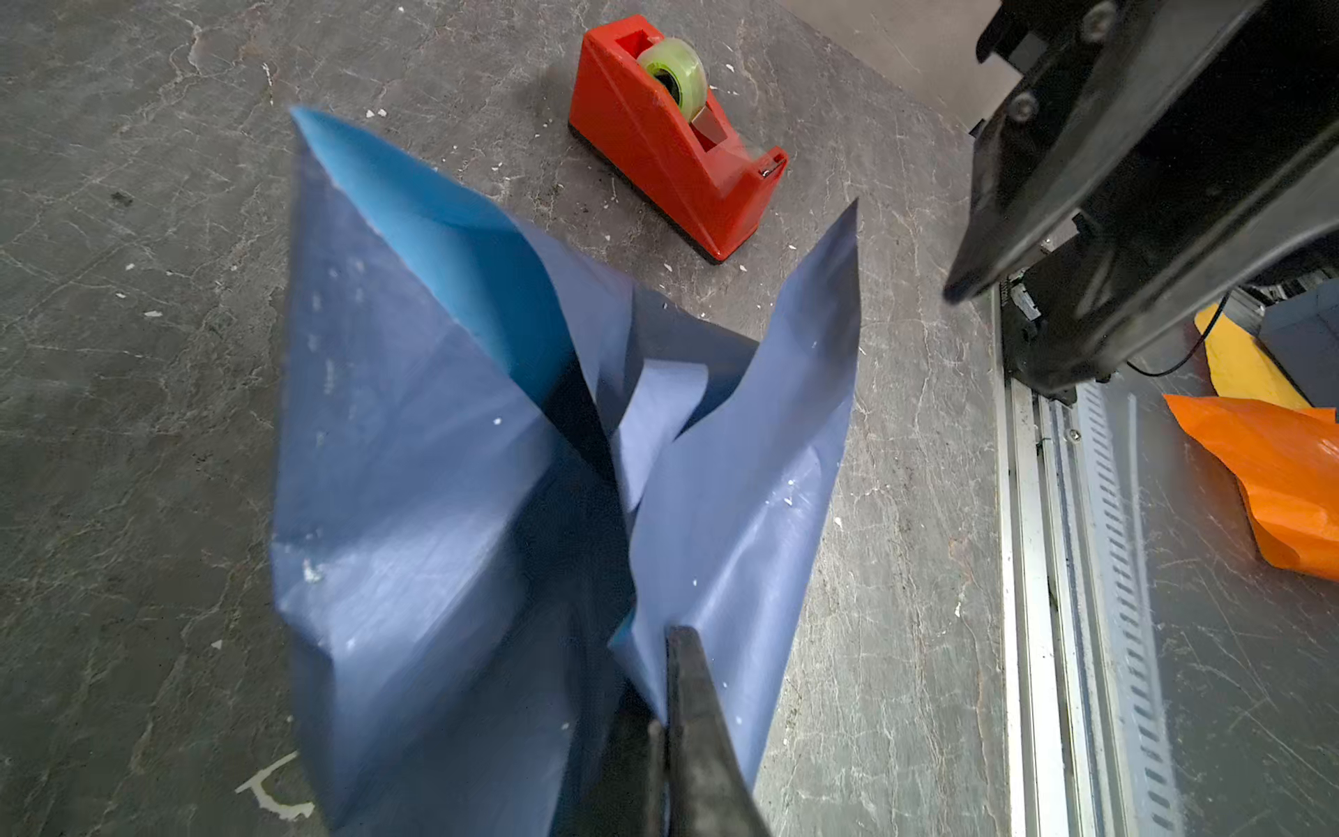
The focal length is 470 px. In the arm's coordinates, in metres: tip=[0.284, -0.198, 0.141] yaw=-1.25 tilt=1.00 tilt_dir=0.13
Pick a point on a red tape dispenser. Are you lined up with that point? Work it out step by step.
Red tape dispenser: pixel (648, 114)
Going straight down, the gripper lands at: (581, 669)
Offset right in the image ≈ 0.010 m
Offset up in the image ≈ 0.296 m
Image right, in the arm's axes = (cos(yaw), sin(yaw)) = (cos(-1.25), sin(-1.25)) = (0.315, -0.949)
Image up, in the arm's axes = (-sin(yaw), cos(yaw)) = (0.949, 0.315)
Move = offset right × image right + offset up × image up = 0.010 × (0.315, -0.949) + 0.296 × (0.949, 0.315) = (0.284, 0.084) m
New position = tip + move = (0.284, -0.198) + (0.284, 0.084) = (0.568, -0.114) m
Length of the move = √(0.284² + 0.084²) = 0.296 m
Lined up (within 0.02 m)? 0.296 ≥ 0.02, so no
